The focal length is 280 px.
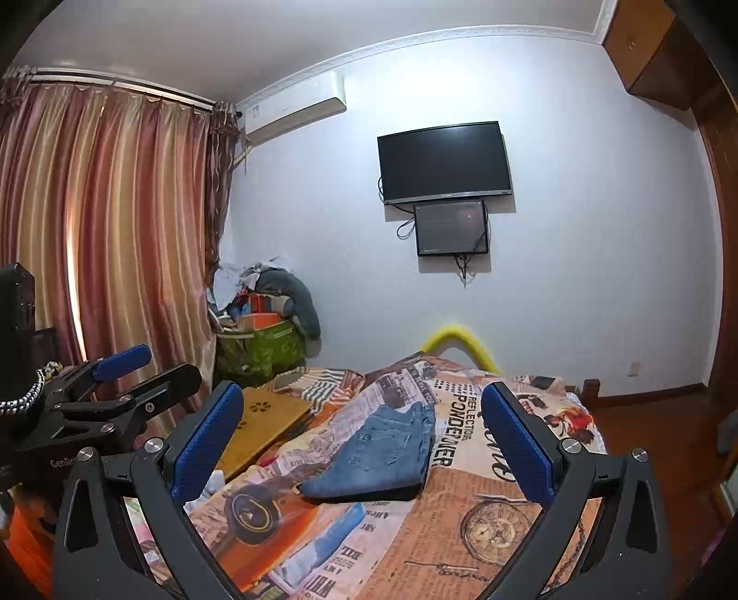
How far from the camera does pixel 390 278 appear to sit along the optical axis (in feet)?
5.60

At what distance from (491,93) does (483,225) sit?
882 millimetres

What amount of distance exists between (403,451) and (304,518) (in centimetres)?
22.5

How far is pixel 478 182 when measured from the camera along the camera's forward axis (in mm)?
1323

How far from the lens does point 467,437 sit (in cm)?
57.4

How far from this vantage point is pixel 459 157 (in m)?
1.34

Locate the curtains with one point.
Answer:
(116, 231)

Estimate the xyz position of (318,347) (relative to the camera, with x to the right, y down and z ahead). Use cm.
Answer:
(-30.2, 28.6, 201.7)

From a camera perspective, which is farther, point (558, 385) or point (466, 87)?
point (466, 87)

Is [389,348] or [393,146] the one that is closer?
[393,146]

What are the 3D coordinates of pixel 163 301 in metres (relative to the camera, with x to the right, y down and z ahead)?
(-1.247, -0.039, 1.487)

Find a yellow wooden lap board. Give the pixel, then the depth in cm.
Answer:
(263, 423), 83.3 cm

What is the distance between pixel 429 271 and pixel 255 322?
3.504 feet

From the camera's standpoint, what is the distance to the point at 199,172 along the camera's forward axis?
1.75 meters

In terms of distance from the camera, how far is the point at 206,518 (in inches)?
14.39

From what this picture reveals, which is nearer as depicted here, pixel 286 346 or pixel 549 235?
pixel 549 235

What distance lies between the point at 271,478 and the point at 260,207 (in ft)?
6.54

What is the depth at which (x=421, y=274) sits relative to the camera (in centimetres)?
162.7

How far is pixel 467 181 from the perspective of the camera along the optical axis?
4.422 ft
